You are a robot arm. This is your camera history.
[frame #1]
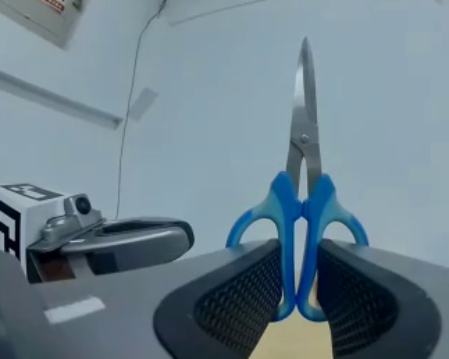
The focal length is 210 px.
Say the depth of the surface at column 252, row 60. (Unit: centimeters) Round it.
95

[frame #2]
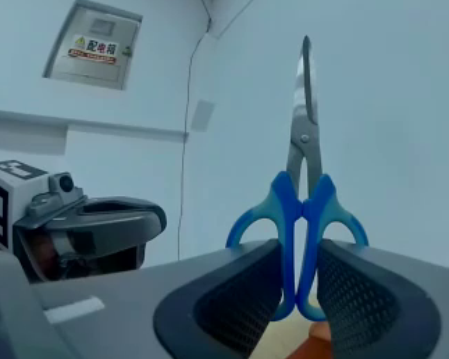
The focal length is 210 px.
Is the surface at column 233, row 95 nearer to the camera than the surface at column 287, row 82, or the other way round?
surface at column 287, row 82

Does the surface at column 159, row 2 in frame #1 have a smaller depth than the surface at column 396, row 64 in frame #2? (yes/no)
no

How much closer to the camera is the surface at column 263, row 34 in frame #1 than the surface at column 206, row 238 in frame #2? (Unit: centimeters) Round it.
40

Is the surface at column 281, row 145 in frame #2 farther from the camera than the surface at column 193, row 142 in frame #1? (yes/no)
no

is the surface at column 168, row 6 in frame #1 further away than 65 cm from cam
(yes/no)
yes

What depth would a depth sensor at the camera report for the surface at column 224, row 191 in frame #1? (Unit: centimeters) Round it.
99

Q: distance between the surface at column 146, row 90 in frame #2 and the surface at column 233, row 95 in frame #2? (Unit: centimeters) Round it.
55

